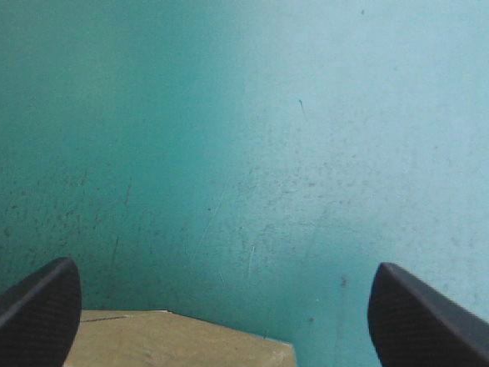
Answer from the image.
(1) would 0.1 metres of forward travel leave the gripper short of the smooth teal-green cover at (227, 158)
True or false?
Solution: True.
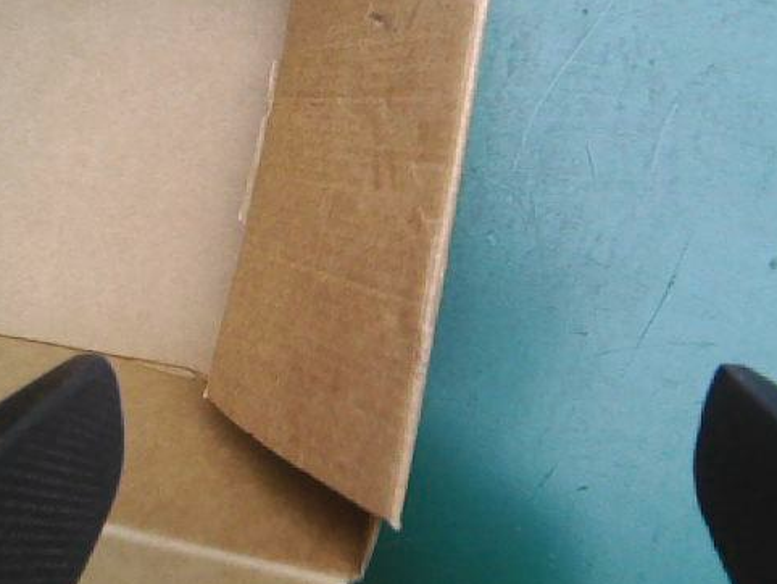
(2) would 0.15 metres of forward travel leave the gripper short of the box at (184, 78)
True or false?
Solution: True.
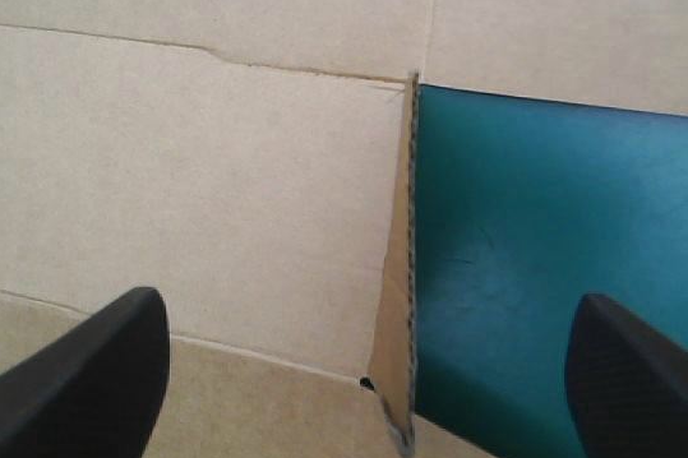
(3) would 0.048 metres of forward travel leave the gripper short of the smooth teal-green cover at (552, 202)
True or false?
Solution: True.
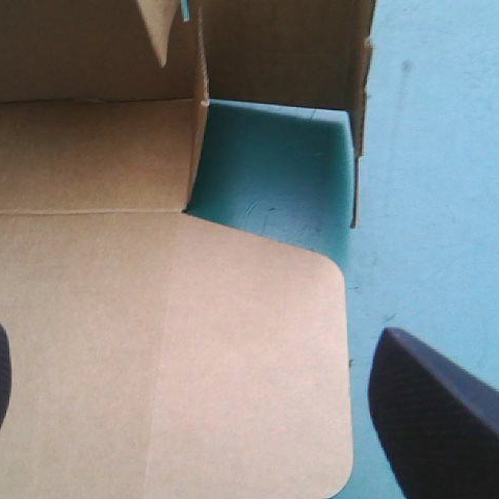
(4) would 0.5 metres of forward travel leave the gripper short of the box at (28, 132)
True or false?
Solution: False.
